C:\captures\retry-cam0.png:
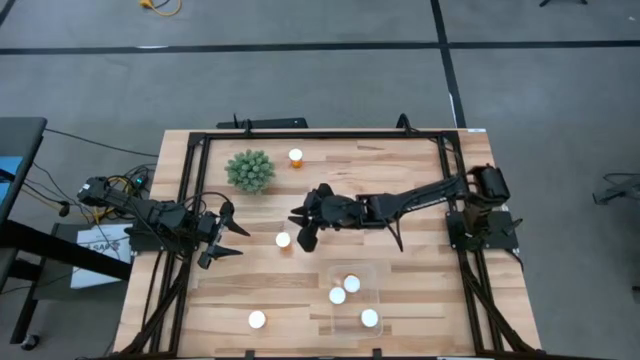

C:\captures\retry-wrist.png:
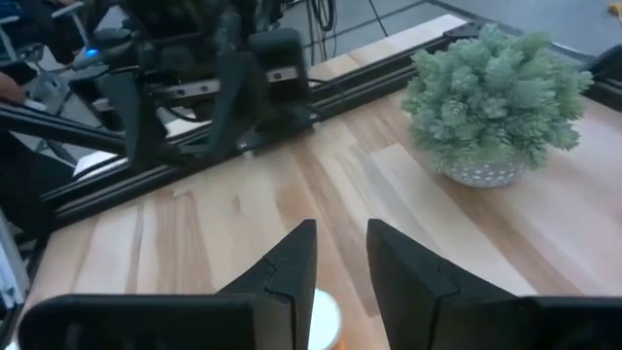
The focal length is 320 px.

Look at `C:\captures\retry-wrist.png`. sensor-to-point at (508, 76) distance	0.24m
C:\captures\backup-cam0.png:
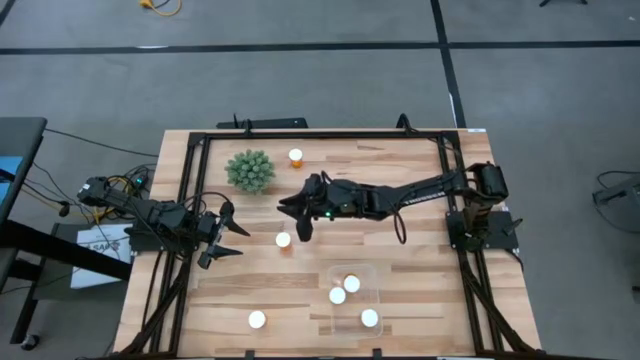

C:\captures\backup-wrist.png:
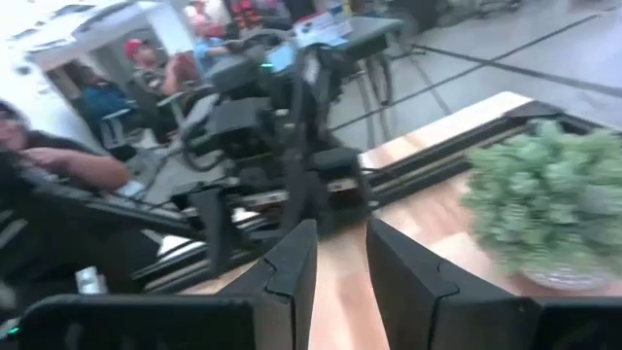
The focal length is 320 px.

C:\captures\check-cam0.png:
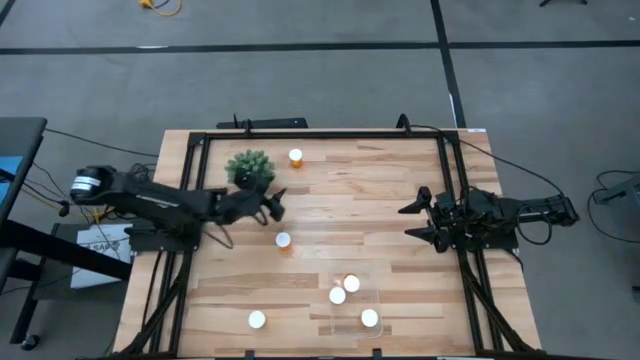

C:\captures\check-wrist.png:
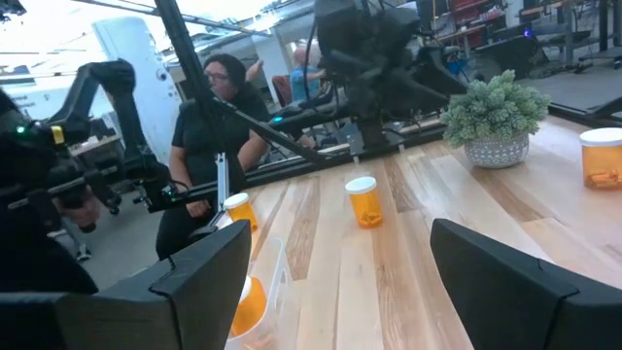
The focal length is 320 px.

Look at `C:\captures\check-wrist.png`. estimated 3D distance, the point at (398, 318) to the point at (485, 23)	4.93m
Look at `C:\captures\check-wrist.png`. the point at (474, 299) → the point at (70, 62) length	5.34m
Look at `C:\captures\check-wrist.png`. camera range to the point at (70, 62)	4.07m
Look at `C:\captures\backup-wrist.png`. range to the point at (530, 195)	0.26m
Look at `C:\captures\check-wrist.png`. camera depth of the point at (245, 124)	0.76m
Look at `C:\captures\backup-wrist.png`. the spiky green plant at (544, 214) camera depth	0.25m
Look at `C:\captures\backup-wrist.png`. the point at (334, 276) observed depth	0.41m
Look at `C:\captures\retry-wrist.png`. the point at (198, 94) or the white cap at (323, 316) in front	the white cap at (323, 316)
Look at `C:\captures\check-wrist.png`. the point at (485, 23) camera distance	4.14m
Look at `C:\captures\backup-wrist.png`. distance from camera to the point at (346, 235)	0.47m
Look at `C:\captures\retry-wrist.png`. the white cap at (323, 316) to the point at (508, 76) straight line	0.23m
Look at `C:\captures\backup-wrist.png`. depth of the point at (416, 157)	0.53m
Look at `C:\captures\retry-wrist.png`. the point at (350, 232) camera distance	0.33m
